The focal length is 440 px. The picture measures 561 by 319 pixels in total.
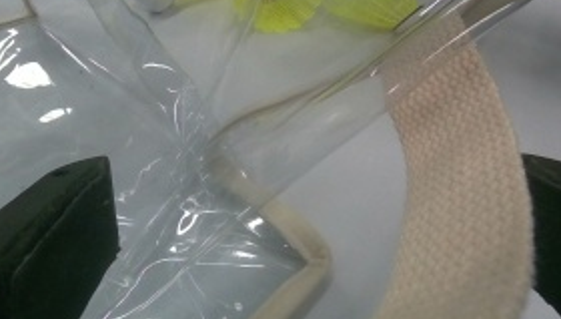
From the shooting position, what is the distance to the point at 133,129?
8.28 inches

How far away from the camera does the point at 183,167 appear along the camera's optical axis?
19.8cm

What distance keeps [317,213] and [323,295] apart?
0.039 metres

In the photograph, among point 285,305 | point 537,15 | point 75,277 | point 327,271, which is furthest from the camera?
point 537,15

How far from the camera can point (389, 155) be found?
0.227m

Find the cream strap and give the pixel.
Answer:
(459, 237)

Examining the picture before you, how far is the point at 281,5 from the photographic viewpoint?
0.300 meters

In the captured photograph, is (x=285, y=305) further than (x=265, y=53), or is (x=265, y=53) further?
(x=265, y=53)

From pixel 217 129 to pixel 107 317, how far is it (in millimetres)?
106

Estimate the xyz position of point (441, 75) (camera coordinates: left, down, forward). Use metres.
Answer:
(-0.037, -0.019, 0.100)

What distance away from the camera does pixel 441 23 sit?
11.6 cm

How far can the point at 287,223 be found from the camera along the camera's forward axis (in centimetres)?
18.3

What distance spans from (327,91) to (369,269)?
0.079 meters

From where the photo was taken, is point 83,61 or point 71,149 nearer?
point 71,149

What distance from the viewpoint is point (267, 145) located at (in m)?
0.216

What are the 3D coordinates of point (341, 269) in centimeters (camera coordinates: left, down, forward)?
(-2.4, 4.4, 17.5)

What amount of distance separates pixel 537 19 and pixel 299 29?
227 millimetres

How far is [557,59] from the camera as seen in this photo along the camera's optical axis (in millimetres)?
333
